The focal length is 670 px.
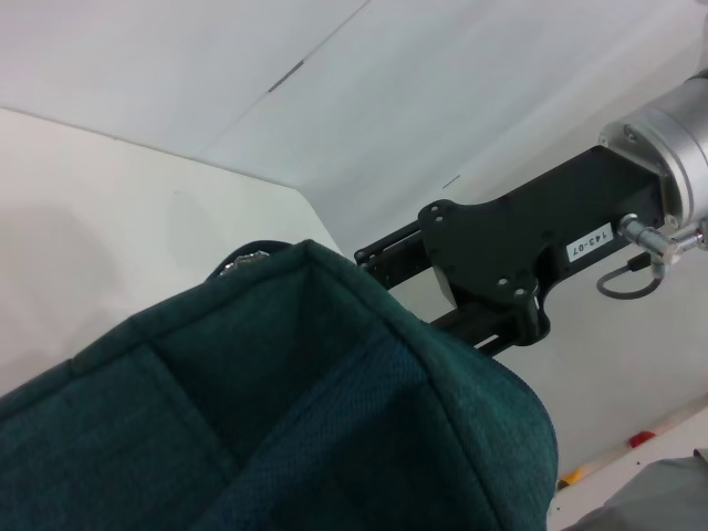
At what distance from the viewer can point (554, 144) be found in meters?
1.492

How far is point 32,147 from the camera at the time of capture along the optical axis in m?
0.465

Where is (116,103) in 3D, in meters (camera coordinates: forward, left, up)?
(0.525, 0.178, 0.128)

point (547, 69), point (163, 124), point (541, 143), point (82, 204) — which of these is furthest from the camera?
point (541, 143)

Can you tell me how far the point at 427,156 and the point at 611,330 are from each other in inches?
27.86

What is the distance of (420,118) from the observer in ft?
2.930

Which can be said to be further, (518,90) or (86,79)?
(518,90)

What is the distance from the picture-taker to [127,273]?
0.464 m

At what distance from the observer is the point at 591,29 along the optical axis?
0.942 meters

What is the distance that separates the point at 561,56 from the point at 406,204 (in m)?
0.370

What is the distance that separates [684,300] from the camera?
1.464m

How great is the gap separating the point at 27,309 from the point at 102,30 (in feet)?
0.643

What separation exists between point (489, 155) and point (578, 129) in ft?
1.109

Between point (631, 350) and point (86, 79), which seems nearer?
point (86, 79)

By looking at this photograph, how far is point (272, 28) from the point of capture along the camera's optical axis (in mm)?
544

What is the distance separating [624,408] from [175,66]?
4.329 ft

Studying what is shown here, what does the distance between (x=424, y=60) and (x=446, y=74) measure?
75mm

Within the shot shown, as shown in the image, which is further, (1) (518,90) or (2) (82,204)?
(1) (518,90)

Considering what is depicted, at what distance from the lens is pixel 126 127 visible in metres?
0.563

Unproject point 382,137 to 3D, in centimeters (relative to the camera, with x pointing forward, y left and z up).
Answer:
(88.2, -4.6, 17.2)

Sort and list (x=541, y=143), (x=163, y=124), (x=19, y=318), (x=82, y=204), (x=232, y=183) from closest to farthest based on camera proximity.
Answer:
(x=19, y=318)
(x=82, y=204)
(x=163, y=124)
(x=232, y=183)
(x=541, y=143)

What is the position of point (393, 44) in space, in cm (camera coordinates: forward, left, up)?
(67.3, -4.6, 22.3)

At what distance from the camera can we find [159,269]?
50.3 centimetres
